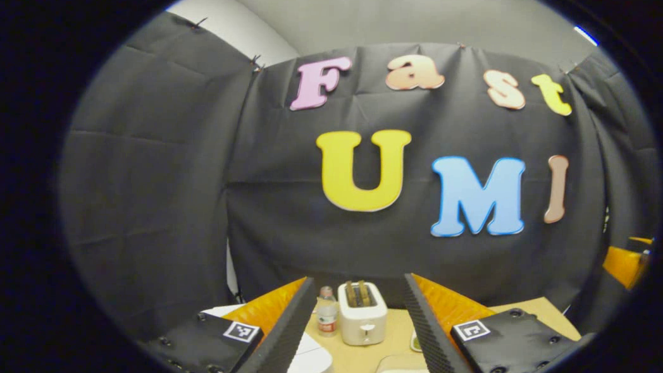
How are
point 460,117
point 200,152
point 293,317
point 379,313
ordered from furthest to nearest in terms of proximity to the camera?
1. point 200,152
2. point 460,117
3. point 379,313
4. point 293,317

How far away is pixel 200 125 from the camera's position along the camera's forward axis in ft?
2.303

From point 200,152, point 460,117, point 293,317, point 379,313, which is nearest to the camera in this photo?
point 293,317

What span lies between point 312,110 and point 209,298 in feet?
3.344

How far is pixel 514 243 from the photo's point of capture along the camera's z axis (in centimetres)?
45.7

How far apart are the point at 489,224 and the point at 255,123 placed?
107.4 centimetres

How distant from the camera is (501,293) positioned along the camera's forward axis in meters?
0.447

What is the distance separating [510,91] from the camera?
467 mm

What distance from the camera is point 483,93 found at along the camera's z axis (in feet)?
1.704

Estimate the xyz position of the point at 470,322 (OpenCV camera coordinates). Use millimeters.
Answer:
(60, 71, 54)

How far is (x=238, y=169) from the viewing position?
0.870m

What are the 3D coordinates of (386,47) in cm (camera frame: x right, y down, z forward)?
(21.8, -72.4, 68.0)

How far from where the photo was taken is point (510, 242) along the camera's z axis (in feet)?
1.524

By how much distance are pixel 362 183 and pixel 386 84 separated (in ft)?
1.487

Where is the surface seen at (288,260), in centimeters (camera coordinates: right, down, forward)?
(-18.1, 33.6, 75.3)

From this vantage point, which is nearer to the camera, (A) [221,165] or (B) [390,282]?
(B) [390,282]

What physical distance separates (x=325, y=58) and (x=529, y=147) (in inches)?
38.23

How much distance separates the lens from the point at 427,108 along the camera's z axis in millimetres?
607

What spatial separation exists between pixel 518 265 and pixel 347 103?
0.961 meters

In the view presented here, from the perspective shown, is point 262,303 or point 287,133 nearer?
point 262,303

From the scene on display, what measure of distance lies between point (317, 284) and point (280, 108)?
2.809 feet

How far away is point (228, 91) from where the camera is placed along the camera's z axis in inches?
31.67
